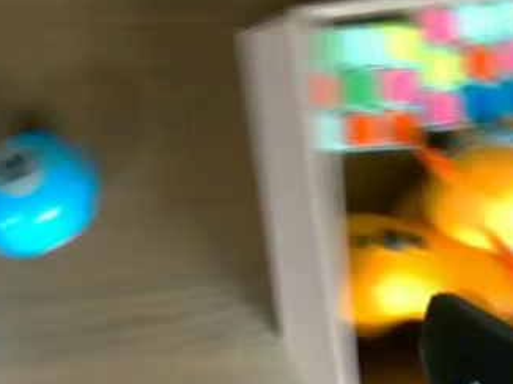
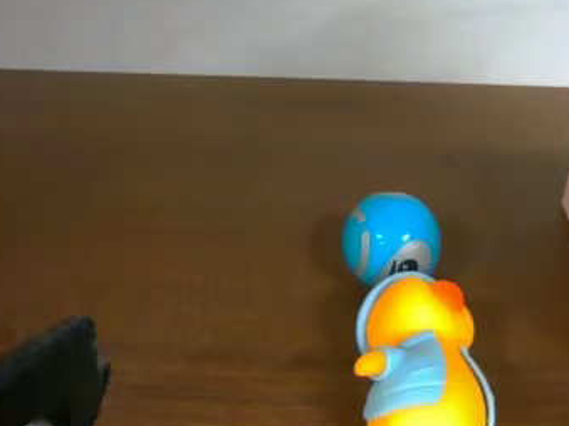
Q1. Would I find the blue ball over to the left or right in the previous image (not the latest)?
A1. Left.

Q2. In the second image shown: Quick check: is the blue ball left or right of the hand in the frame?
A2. Right.

